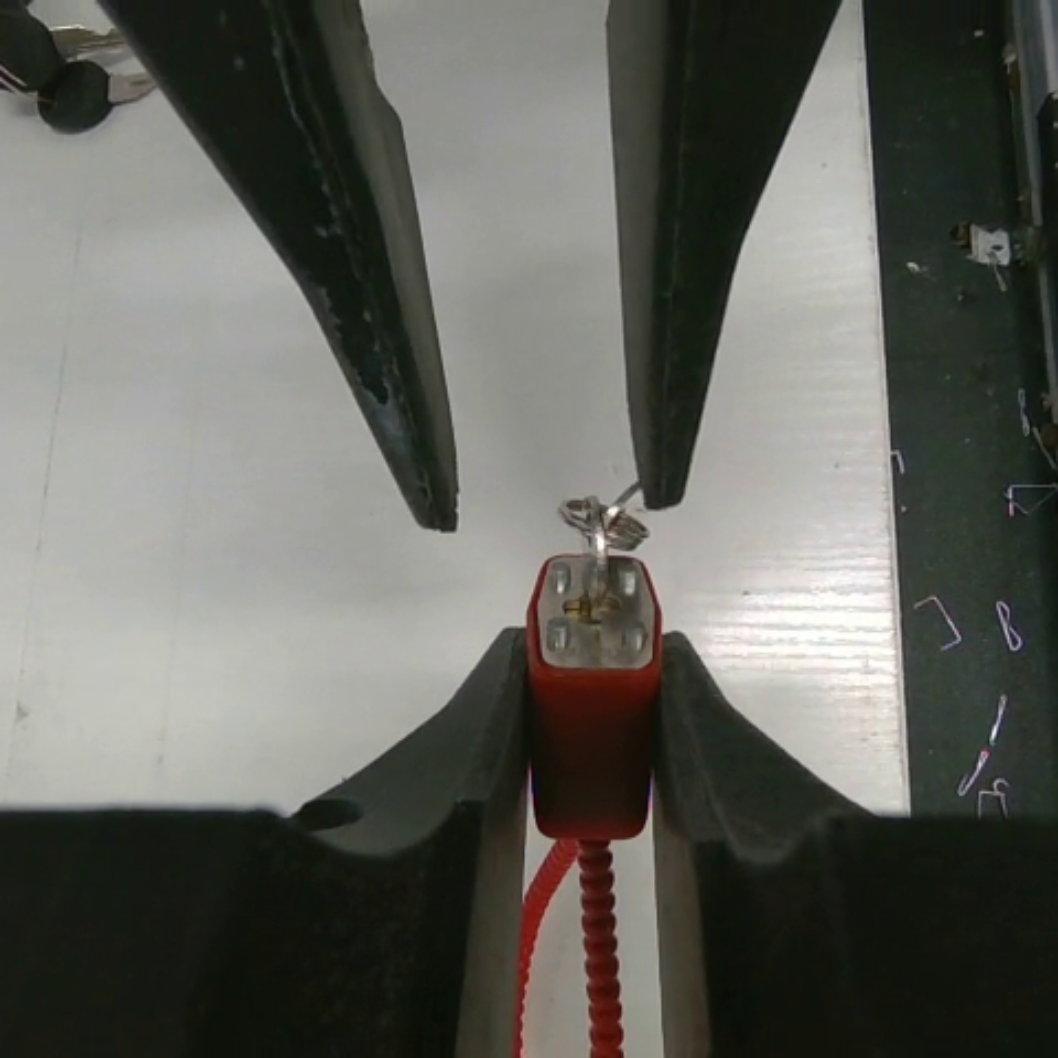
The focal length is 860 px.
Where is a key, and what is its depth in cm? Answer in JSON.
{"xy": [76, 100], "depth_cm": 26.7}
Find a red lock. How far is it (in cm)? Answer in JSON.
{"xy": [596, 618], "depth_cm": 12.2}
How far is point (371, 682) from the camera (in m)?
0.22
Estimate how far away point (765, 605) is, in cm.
20.6
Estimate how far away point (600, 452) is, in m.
0.22
